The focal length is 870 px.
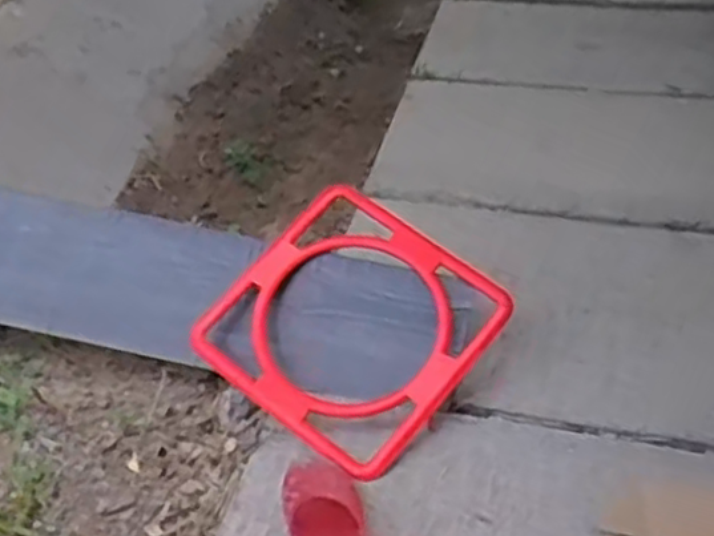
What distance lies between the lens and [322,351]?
123.5 cm

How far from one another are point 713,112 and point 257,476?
3.714 ft

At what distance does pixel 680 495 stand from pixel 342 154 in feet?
3.080

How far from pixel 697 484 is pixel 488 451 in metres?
0.252

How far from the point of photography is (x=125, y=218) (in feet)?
4.166

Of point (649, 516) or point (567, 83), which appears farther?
point (567, 83)

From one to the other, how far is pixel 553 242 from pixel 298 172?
55.7 cm

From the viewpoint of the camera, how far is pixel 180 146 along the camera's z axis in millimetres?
1782

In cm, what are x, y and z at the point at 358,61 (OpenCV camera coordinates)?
(0.3, -46.7, 203.6)

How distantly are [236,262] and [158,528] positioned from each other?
38.4 centimetres

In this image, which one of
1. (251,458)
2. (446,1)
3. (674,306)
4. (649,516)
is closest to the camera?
(649,516)

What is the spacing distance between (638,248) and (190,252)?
680 millimetres

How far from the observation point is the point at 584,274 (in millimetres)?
1297

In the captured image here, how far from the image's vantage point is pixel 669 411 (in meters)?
1.126

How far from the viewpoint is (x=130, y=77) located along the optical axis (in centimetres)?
184.8

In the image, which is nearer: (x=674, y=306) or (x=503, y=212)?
(x=674, y=306)

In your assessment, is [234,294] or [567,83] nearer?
[234,294]

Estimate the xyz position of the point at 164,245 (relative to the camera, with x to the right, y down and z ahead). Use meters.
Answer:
(-0.277, -0.031, 1.264)

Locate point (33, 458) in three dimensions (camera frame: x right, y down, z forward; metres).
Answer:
(-0.416, 0.245, 1.109)

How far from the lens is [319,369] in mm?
1242

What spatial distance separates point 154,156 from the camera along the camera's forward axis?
1731mm

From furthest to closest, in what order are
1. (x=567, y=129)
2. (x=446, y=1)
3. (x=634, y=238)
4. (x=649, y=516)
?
(x=446, y=1) > (x=567, y=129) > (x=634, y=238) > (x=649, y=516)

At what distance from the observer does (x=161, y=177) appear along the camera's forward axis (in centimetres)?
168.7
